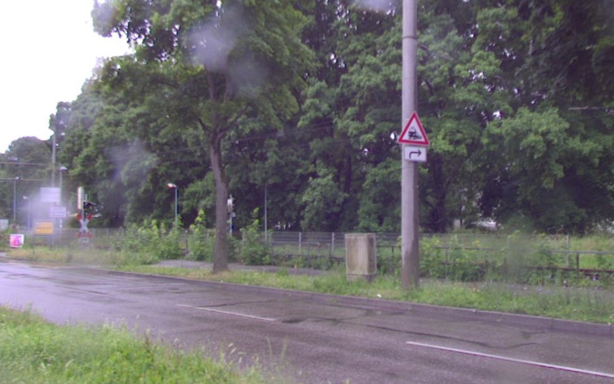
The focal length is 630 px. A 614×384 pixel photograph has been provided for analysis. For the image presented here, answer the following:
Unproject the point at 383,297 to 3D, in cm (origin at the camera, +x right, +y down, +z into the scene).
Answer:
(168, 223, 1375)

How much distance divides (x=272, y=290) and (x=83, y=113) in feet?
186

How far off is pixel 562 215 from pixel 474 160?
16.9 feet

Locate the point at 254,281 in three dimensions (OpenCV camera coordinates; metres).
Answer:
(-1.38, 2.31, 17.02)

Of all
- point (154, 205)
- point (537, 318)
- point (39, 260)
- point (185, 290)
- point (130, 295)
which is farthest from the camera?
point (154, 205)

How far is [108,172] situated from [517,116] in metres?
39.2

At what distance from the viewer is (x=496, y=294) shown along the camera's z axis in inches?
488

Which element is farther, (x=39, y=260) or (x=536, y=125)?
(x=39, y=260)

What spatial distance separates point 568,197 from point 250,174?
60.2 ft

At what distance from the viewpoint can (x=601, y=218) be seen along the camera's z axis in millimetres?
33105

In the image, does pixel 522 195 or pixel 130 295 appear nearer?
pixel 130 295

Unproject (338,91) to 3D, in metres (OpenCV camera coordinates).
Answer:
(1.85, -5.59, 36.46)

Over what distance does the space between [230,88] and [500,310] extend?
40.3ft

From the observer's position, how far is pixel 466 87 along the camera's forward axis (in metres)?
32.5

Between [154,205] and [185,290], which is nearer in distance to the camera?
[185,290]

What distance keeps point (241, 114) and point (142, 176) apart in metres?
42.6

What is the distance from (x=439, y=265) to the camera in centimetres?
1830

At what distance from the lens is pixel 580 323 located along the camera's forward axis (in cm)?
1014

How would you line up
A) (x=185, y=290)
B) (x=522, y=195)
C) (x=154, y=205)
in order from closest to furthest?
(x=185, y=290)
(x=522, y=195)
(x=154, y=205)

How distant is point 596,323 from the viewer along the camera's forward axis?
9.88m

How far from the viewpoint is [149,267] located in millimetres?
22175

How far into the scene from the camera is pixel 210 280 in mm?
18289

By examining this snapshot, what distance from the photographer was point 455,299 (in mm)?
12328
